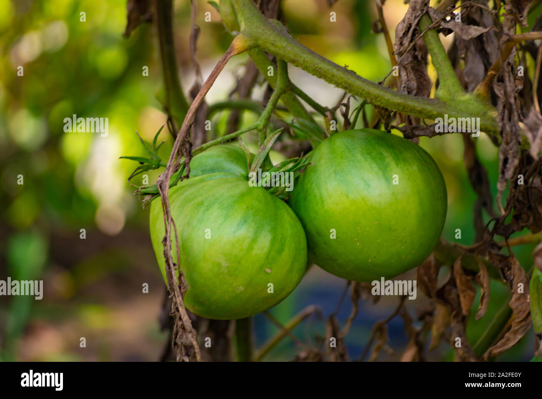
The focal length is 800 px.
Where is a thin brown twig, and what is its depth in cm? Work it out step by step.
Pixel: (164, 195)
Endpoints: (178, 355), (235, 38)
Size in pixels = sqrt((235 - 178)**2 + (355 - 38)**2) = 322 px
Physical size ~ 15.2 cm
Depth = focal length * physical size / size in pixels = 800 * 15.2 / 322 = 37.8 cm
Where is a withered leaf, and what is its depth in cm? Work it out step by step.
Pixel: (516, 307)
Endpoints: (507, 349), (517, 259)
Size in pixels = sqrt((517 - 507)**2 + (349 - 259)**2) = 91 px
Physical size ~ 4.8 cm
Depth = focal length * physical size / size in pixels = 800 * 4.8 / 91 = 42.2 cm
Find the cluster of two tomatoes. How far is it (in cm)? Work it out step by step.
Pixel: (314, 225)
Endpoints: (156, 255), (445, 188)
Size in pixels = sqrt((445 - 156)**2 + (255 - 188)**2) = 297 px
Physical size ~ 15.0 cm
Depth = focal length * physical size / size in pixels = 800 * 15.0 / 297 = 40.4 cm
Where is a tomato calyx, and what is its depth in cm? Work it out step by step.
Pixel: (152, 155)
Endpoints: (129, 180), (164, 125)
Size in pixels = sqrt((164 - 129)**2 + (180 - 125)**2) = 65 px
Physical size ~ 3.5 cm
Depth = focal length * physical size / size in pixels = 800 * 3.5 / 65 = 43.1 cm
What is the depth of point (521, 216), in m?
0.440
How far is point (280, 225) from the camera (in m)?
0.400
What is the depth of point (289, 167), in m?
0.411
